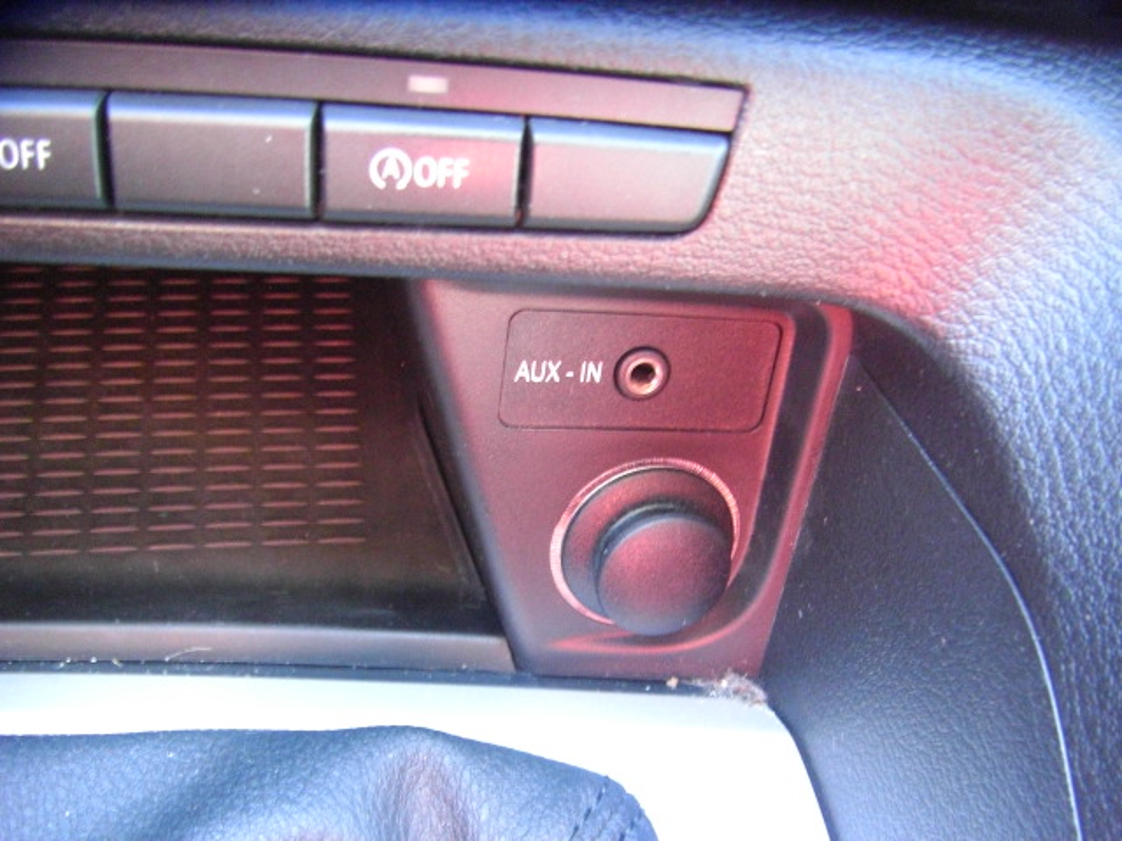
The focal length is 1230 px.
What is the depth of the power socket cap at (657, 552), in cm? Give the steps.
Edge pixels: (559, 554), (732, 554)
True size ≈ 2.5 cm
Apparent size = 732 - 559 = 173 px
Distance = focal length · true size / apparent size = 1230 · 2.5 / 173 = 17.8 cm
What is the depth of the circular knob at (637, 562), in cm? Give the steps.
Edge pixels: (560, 551), (732, 551)
True size ≈ 2.5 cm
Apparent size = 732 - 560 = 172 px
Distance = focal length · true size / apparent size = 1230 · 2.5 / 172 = 17.9 cm
